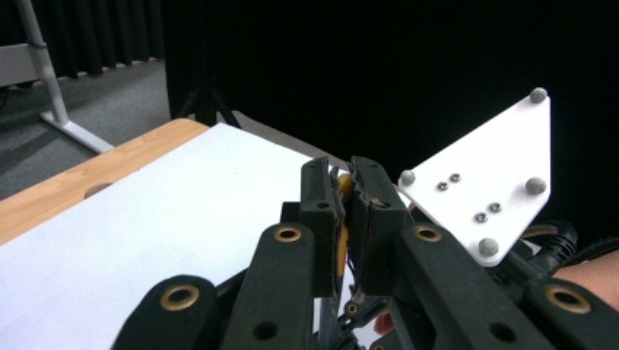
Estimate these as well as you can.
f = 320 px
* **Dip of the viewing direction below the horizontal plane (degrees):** 36
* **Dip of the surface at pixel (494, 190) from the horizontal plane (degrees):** 36
